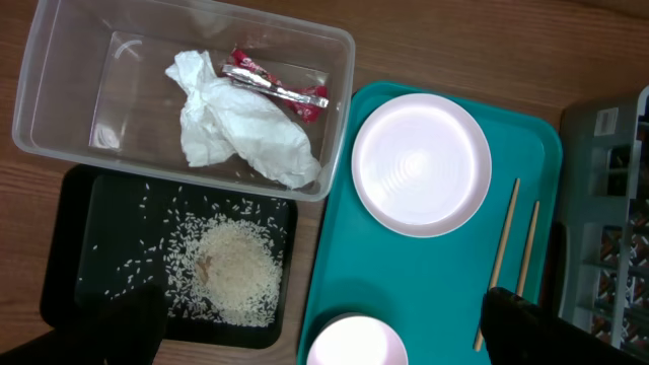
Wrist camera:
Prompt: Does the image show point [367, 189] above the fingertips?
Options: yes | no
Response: yes

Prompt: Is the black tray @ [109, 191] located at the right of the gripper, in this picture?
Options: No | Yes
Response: No

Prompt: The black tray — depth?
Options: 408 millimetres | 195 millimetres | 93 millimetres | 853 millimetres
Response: 408 millimetres

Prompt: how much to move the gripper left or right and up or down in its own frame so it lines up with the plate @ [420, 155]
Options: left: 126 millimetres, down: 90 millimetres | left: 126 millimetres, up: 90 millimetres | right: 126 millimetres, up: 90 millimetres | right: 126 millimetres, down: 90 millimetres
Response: right: 126 millimetres, down: 90 millimetres

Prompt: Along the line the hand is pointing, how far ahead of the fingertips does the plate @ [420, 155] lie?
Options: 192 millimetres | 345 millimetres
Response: 345 millimetres

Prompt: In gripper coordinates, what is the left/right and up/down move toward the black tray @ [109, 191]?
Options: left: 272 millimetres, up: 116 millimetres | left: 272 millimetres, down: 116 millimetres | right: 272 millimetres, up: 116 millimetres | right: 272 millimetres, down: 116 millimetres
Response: left: 272 millimetres, down: 116 millimetres

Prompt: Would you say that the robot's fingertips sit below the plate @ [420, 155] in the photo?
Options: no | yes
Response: yes

